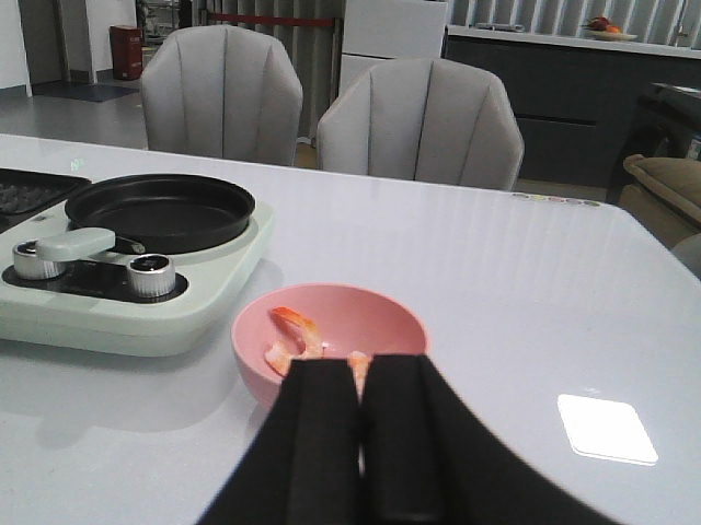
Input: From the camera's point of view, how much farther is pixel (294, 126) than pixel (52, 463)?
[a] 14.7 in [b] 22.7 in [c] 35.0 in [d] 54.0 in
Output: [d]
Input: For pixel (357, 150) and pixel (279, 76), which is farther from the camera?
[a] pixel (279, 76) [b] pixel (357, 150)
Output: [a]
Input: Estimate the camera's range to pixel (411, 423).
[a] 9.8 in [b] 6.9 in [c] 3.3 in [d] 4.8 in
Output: [c]
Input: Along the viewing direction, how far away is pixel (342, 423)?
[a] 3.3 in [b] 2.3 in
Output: [a]
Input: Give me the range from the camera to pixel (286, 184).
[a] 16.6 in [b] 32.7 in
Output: [b]
